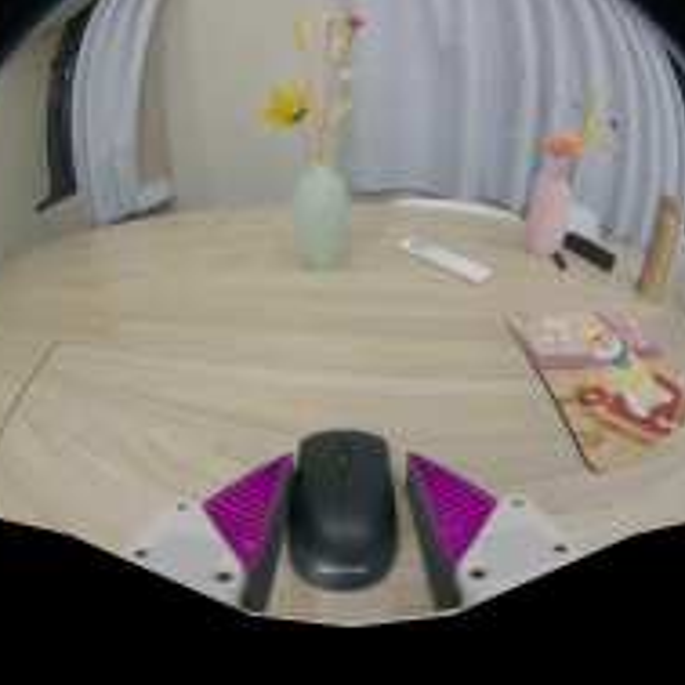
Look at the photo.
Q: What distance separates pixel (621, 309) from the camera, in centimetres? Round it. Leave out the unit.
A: 34
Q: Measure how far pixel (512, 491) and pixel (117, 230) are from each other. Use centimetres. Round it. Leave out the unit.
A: 97
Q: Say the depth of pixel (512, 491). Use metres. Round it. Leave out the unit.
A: 0.18
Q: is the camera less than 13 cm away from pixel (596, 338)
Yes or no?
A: no
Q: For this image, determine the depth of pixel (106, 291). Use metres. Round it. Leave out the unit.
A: 0.40
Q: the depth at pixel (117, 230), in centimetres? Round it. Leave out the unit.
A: 66
